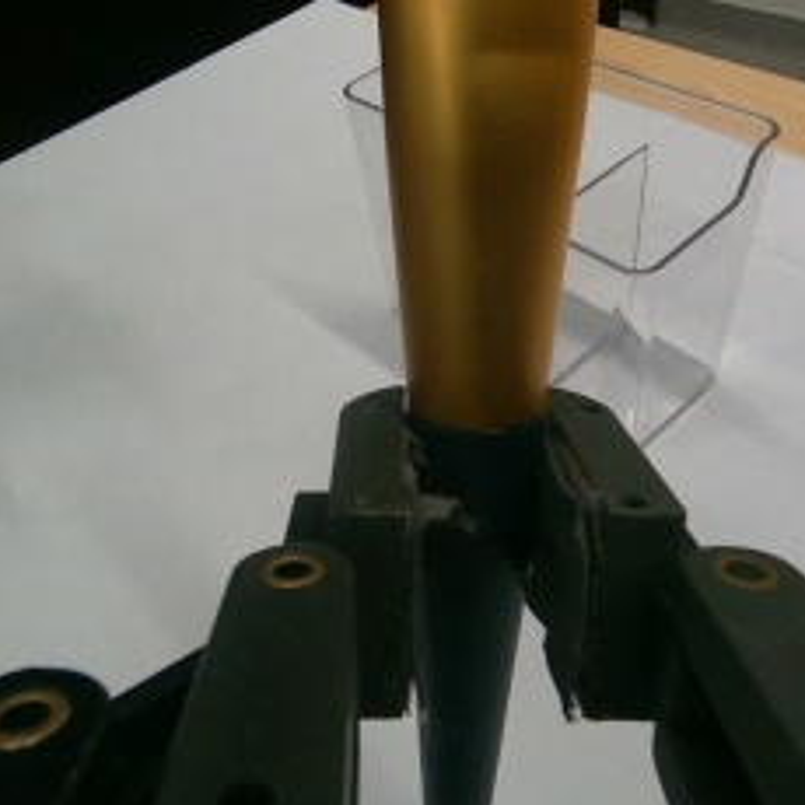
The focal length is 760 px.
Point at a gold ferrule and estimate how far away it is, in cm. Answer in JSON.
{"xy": [484, 57], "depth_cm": 6.9}
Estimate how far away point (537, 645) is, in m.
0.228
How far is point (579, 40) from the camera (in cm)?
7.0
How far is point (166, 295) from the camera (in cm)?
36.7
